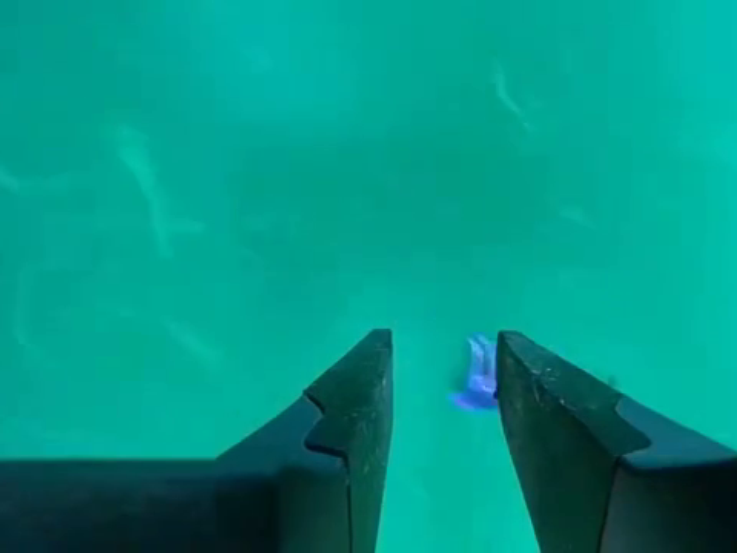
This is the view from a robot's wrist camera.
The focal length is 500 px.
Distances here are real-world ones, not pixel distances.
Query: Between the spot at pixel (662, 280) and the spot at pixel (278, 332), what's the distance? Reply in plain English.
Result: The estimated distance from the spot at pixel (278, 332) to the spot at pixel (662, 280) is 12.1 centimeters.
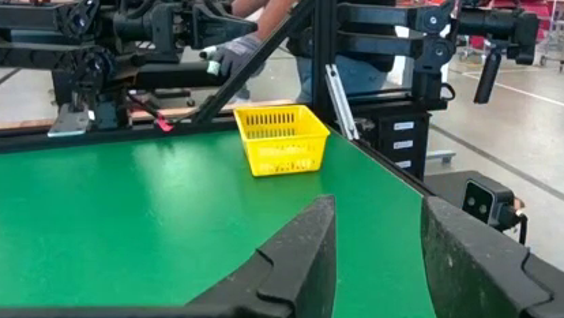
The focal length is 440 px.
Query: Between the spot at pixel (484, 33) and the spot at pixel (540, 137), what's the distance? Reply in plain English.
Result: The estimated distance from the spot at pixel (540, 137) to the spot at pixel (484, 33) is 287.7 centimeters.
